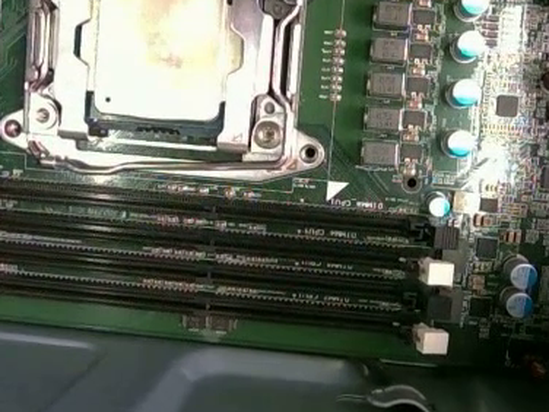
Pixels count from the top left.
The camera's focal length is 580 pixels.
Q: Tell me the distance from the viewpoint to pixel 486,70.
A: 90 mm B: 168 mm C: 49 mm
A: B
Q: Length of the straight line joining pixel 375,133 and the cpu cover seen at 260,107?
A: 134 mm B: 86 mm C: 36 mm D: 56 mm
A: C
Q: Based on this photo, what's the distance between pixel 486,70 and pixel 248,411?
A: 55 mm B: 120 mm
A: B
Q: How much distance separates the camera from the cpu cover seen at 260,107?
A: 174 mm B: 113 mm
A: A
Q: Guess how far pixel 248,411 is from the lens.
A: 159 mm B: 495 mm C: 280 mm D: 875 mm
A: A
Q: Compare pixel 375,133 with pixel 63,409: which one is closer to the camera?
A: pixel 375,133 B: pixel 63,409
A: B
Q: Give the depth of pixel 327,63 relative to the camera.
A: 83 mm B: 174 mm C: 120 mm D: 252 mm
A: B
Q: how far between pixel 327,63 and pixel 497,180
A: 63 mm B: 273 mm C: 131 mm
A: A
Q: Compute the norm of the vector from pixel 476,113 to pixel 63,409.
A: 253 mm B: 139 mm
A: B
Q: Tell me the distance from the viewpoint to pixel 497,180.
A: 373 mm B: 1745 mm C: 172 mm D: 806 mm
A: C
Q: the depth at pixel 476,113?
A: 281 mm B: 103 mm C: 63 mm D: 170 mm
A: D
